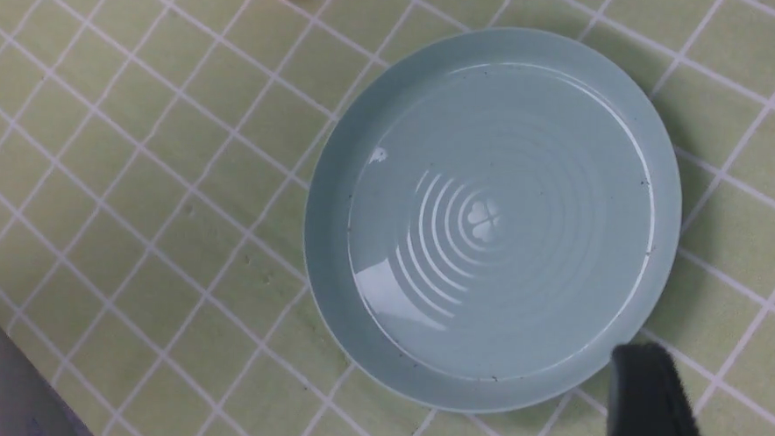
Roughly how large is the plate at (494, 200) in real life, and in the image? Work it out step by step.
Actual size: about 19.0 cm
Edge pixels: (492, 29), (492, 410)
Size in the image = 410 - 29 = 381 px
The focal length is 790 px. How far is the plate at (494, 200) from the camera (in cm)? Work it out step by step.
Depth = focal length * actual size / size in the image = 790 * 19.0 / 381 = 39.4 cm
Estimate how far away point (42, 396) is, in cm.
51.4
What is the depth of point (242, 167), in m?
0.448
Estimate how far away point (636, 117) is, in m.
0.378
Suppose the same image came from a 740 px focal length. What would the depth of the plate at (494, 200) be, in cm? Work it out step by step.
Depth = focal length * actual size / size in the image = 740 * 19.0 / 381 = 36.9 cm
